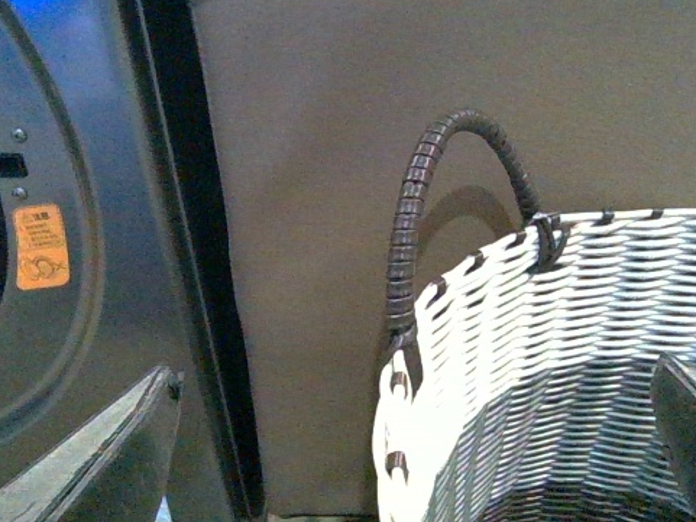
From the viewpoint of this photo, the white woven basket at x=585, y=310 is 15.1 inches away.
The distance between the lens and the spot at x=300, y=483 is 20.5 inches.
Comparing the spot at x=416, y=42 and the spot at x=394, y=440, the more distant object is the spot at x=416, y=42.
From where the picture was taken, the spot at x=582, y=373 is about 16.5 inches away.
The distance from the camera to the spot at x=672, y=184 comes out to 14.0 inches.
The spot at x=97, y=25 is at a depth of 11.8 inches.
